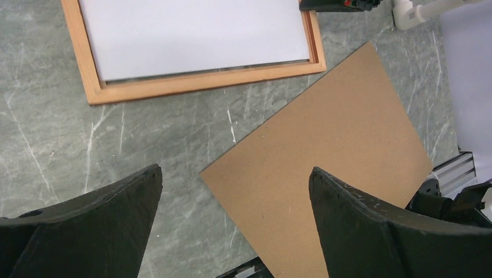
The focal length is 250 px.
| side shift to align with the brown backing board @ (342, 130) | 173 mm right. |
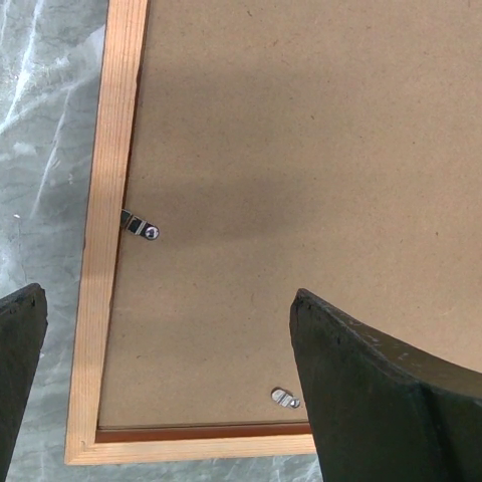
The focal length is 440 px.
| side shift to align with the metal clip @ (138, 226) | 18 mm left. |
